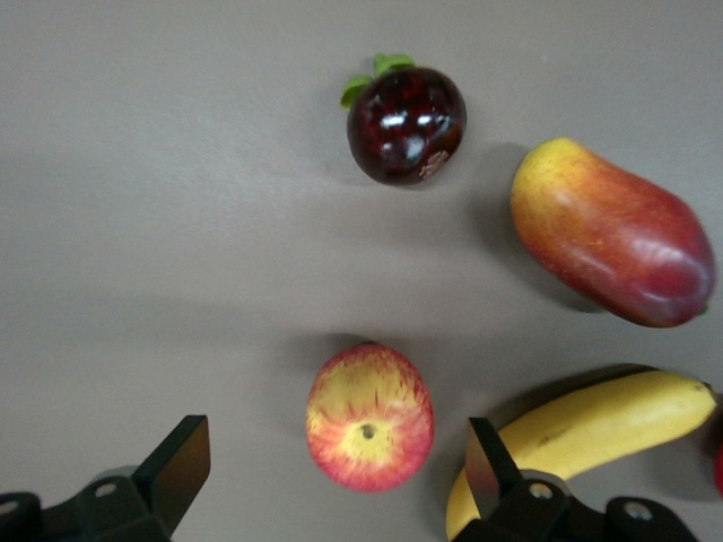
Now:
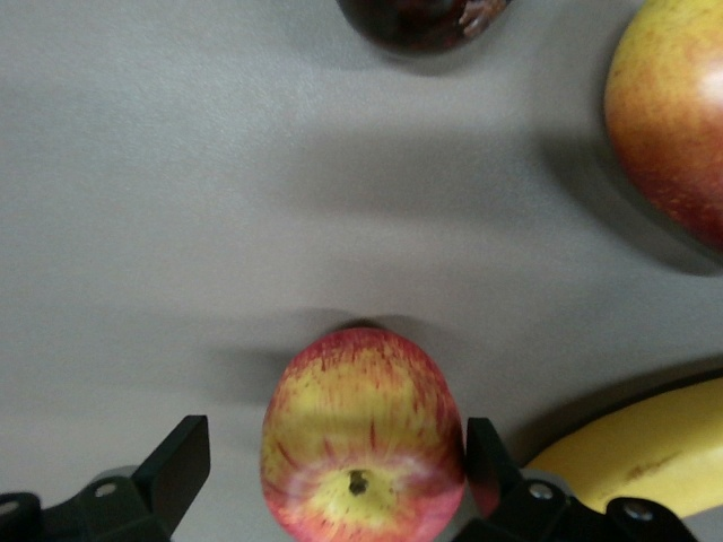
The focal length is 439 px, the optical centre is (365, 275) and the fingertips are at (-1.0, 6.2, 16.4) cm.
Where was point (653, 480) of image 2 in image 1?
[555, 444]
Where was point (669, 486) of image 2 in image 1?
[565, 448]
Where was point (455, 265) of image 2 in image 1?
[427, 304]
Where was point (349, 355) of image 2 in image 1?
[361, 357]
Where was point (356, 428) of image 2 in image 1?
[367, 395]
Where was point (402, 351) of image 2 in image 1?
[393, 356]
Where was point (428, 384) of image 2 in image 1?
[409, 374]
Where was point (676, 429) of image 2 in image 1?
[571, 412]
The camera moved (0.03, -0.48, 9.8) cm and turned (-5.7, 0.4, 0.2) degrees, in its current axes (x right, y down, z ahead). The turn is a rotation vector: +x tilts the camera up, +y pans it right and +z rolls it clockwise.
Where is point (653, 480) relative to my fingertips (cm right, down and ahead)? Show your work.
Match in image 1: (555, 444)
Lens distortion: small
With the camera's turn undone = (555, 444) rotated by (5.7, -0.4, -0.2) degrees = (546, 395)
Shift in x = 546 - 653 = -107 px
Pixels from centre = 546 - 365 = 181 px
Depth = (focal length · move right - pixels from centre · move ahead) / shift = (439 · 0.03 - 181 · 9.8) / (-107) = (13.17 - 1773.8) / (-107) = -1760.63 / (-107) = 16.5 cm
Right of the camera = (x - centre x) · depth / focal length = (653 - 365) · 16.5 / 439 = 10.8 cm
Down from the camera = (y - centre y) · depth / focal length = (480 - 275) · 16.5 / 439 = 7.7 cm
Offset = (right, down, depth) - fingertips = (10.8, 7.7, 16.5) - (-1.0, 6.2, 16.4) = (11.8, 1.5, 0.1) cm
Is that point where the fingertips would close? no
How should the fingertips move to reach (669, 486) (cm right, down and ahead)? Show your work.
Match in image 1: (565, 448)
Lens distortion: small
With the camera's turn undone = (565, 448) rotated by (5.7, -0.4, -0.2) degrees = (555, 398)
Shift in x = 555 - 669 = -114 px
Pixels from centre = 555 - 365 = 190 px
Depth = (focal length · move right - pixels from centre · move ahead) / shift = (439 · 0.03 - 190 · 9.8) / (-114) = (13.17 - 1862) / (-114) = -1848.83 / (-114) = 16.2 cm
Right of the camera ≈ 11.4 cm
Down from the camera ≈ 7.8 cm
Offset = (right, down, depth) - fingertips = (11.4, 7.8, 16.2) - (-1.0, 6.2, 16.4) = (12.4, 1.6, -0.2) cm
Is that point where the fingertips would close? no
